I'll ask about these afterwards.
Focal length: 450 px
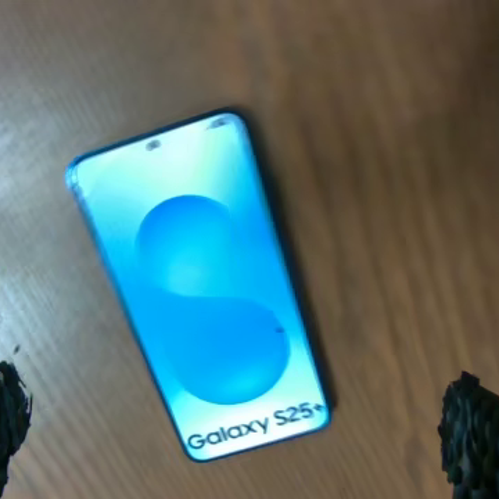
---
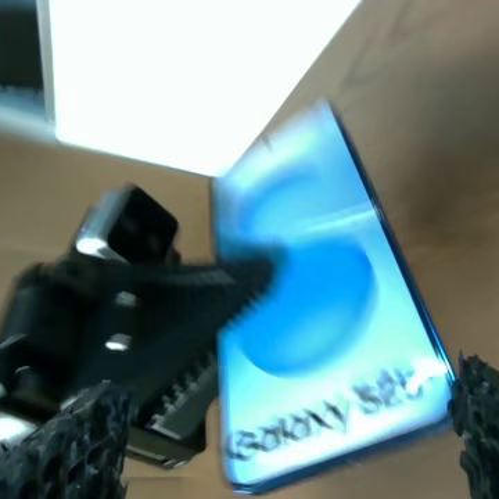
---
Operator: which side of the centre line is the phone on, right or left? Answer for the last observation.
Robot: Right.
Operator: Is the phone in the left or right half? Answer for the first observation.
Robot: Left.
